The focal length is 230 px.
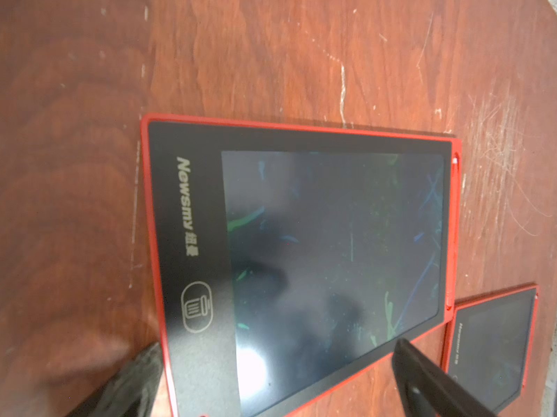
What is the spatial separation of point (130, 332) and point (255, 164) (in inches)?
3.07

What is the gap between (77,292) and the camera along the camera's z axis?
7.9cm

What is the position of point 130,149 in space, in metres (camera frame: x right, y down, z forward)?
(-0.052, -0.019, 0.084)

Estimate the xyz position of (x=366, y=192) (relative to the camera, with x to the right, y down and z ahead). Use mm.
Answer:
(52, -9, 140)

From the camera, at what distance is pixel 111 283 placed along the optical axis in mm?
84

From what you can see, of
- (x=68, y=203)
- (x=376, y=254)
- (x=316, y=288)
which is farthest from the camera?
(x=376, y=254)

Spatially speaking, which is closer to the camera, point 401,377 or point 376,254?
point 401,377

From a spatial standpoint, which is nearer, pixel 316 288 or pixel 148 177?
pixel 148 177

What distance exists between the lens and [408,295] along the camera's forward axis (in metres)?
0.17

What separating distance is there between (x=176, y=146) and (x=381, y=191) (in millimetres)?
118

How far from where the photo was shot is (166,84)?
0.287 feet

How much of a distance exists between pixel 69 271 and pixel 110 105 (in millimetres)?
54

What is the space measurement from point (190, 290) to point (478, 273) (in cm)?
26.3

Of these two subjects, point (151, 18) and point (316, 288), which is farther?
point (316, 288)

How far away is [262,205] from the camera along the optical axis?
0.348 ft

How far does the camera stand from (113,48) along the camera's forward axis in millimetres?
80

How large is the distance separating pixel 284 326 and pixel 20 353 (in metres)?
0.10

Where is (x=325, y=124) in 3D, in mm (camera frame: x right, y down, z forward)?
(24, -41, 124)

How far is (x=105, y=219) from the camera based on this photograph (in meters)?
0.08

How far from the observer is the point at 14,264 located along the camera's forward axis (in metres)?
0.07

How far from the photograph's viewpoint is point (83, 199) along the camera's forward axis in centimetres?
7.9

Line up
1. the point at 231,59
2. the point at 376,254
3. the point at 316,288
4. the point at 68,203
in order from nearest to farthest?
1. the point at 68,203
2. the point at 231,59
3. the point at 316,288
4. the point at 376,254

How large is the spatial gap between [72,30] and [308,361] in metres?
0.16
